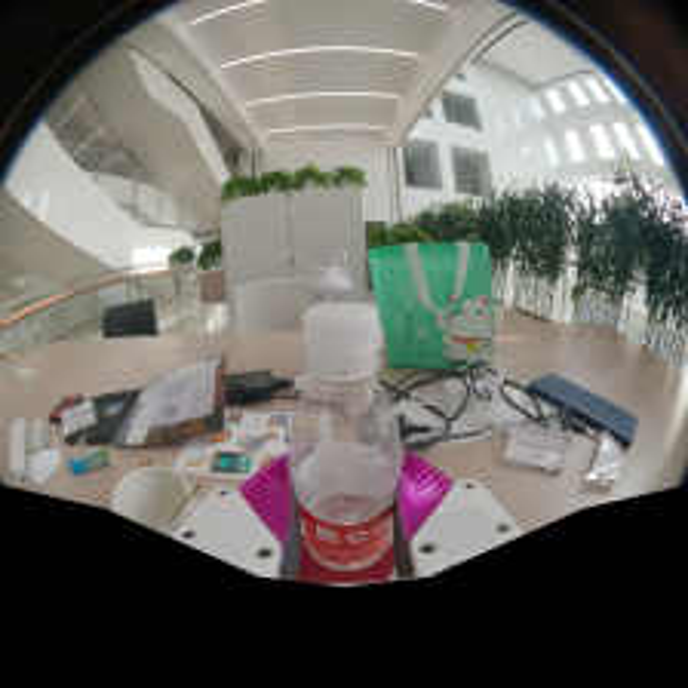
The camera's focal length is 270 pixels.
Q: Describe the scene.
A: A wooden table in a bright, white indoor space holds a cluttered mix of items, including a green bag, a cup, cables and a keyboard-like dark blue object. A clear bottle with a red label stands in front of the camera. Green plants and white partitions are in the background.
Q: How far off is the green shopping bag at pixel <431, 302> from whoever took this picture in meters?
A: It's 0.49 m away.
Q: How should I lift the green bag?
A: By its handles, gently.
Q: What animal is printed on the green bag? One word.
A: Cat
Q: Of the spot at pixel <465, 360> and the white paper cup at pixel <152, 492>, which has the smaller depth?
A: The white paper cup at pixel <152, 492> is in front.
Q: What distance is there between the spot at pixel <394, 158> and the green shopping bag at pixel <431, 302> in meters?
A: Just about 6.36 m.
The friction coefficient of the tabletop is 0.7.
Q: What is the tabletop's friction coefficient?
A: The tabletop's friction coefficient is 0.7.
